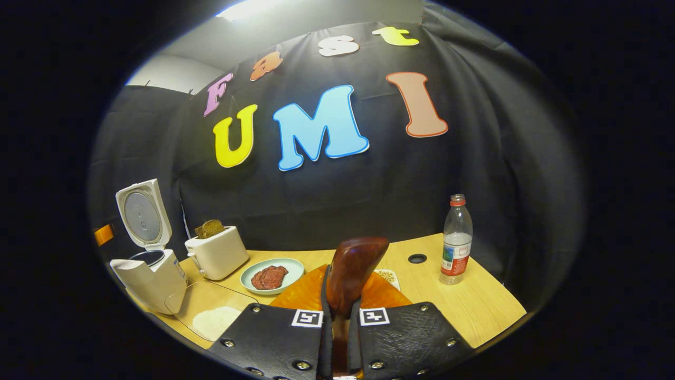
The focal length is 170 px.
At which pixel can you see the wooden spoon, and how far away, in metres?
(350, 275), 0.080 metres

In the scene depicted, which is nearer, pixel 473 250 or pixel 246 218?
pixel 473 250

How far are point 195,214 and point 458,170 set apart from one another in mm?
1329

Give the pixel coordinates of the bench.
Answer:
(474, 306)

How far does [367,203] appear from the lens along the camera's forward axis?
0.547 m

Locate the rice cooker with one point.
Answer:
(150, 275)

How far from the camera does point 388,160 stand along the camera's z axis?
0.505 metres

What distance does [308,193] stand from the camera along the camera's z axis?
0.589 metres

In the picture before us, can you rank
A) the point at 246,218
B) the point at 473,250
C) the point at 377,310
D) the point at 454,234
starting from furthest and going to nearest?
1. the point at 246,218
2. the point at 473,250
3. the point at 454,234
4. the point at 377,310

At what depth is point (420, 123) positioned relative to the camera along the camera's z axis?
0.454m

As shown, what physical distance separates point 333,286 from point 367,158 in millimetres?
485

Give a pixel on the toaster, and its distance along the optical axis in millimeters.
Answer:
(218, 255), 412 millimeters

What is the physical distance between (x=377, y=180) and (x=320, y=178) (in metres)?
0.193

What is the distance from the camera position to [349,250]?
3.12 inches

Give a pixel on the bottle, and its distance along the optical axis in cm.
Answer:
(455, 239), 24.5 cm

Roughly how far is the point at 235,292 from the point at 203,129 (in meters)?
0.956

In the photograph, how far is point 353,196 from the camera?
0.553 m

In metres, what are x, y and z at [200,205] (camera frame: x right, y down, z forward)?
(-0.788, 0.076, 0.733)

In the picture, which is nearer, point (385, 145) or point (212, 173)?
point (385, 145)

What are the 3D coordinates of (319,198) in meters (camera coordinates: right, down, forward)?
(-0.062, 0.019, 0.582)

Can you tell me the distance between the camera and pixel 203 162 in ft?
2.281

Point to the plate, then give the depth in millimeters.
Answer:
(272, 275), 408 millimeters

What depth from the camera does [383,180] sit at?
0.522 meters
